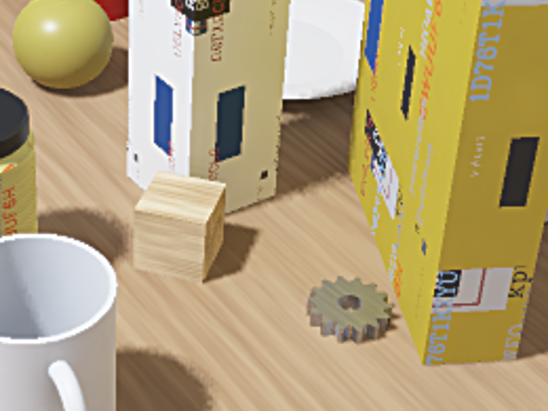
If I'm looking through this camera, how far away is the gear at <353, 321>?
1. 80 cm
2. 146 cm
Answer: 1
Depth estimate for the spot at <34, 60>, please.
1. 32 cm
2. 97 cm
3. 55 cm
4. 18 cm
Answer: 2
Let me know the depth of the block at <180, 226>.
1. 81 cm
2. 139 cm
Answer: 1
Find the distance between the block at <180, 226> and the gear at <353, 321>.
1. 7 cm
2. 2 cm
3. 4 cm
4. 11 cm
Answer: 4
